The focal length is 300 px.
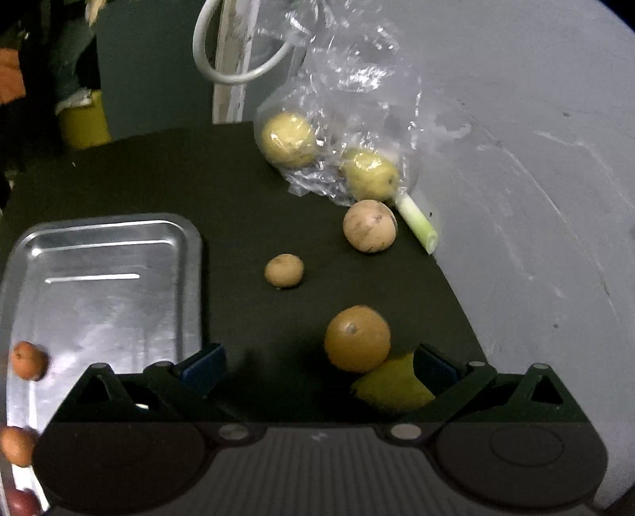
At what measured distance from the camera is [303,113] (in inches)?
9.94

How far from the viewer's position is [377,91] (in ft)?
0.703

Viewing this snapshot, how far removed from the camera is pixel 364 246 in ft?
0.842

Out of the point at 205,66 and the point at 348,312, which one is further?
the point at 205,66

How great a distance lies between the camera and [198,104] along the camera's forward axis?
32.49 inches

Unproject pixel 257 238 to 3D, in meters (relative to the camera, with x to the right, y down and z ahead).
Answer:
(-0.056, -0.031, 0.253)

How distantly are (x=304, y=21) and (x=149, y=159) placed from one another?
226mm

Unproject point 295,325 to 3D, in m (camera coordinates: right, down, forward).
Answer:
(-0.020, 0.040, 0.222)

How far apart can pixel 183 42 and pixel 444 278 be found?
3.105ft

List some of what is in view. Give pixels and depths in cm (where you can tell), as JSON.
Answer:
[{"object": "clear plastic bag", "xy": [349, 118]}, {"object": "metal tray", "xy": [118, 254], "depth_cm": 20.7}]

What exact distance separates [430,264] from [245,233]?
18.7 centimetres

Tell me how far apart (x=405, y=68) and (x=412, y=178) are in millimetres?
119

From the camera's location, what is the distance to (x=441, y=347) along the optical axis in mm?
245

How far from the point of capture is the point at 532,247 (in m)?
0.193

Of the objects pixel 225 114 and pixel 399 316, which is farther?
pixel 225 114

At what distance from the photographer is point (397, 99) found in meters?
0.228

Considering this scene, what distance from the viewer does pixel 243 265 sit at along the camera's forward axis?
0.236 metres

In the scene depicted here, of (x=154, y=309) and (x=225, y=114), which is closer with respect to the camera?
(x=154, y=309)
